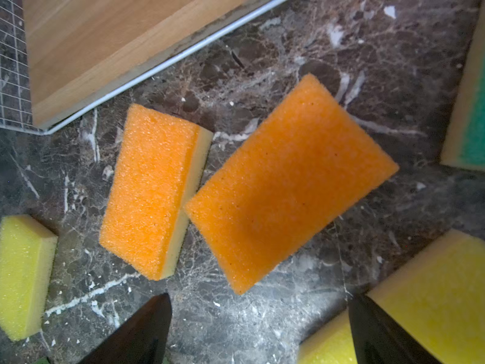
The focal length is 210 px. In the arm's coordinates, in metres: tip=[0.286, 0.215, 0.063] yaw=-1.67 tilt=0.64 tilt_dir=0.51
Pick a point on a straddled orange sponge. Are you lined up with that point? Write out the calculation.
Straddled orange sponge: at (308, 163)
Going straight down, the gripper lands at: (285, 270)
Offset right in the picture ≈ 0.020 m
Offset up in the picture ≈ 0.065 m
Picture right, in the arm's axes = (cos(yaw), sin(yaw)) = (cos(-1.67), sin(-1.67)) = (-0.099, -0.995)
Picture up, in the arm's axes = (-sin(yaw), cos(yaw)) = (0.995, -0.099)
Move = offset right × picture right + offset up × picture up = 0.020 × (-0.099, -0.995) + 0.065 × (0.995, -0.099) = (0.063, -0.026) m
New position = tip + move = (0.286, 0.215) + (0.063, -0.026) = (0.349, 0.189) m
Distance to move = √(0.063² + (-0.026)²) = 0.068 m
Lined up (within 0.02 m)? 0.068 ≥ 0.02, so no
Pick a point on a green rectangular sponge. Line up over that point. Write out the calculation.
Green rectangular sponge: at (26, 242)
Going straight down, the gripper lands at: (285, 270)
Offset right in the picture ≈ -0.275 m
Offset up in the picture ≈ 0.004 m
Picture right, in the arm's axes = (cos(yaw), sin(yaw)) = (cos(-1.67), sin(-1.67)) = (-0.099, -0.995)
Picture up, in the arm's axes = (-sin(yaw), cos(yaw)) = (0.995, -0.099)
Move = offset right × picture right + offset up × picture up = -0.275 × (-0.099, -0.995) + 0.004 × (0.995, -0.099) = (0.031, 0.273) m
New position = tip + move = (0.286, 0.215) + (0.031, 0.273) = (0.317, 0.488) m
Distance to move = √(0.031² + 0.273²) = 0.275 m
Lined up already (within 0.02 m)? 0.275 ≥ 0.02, so no
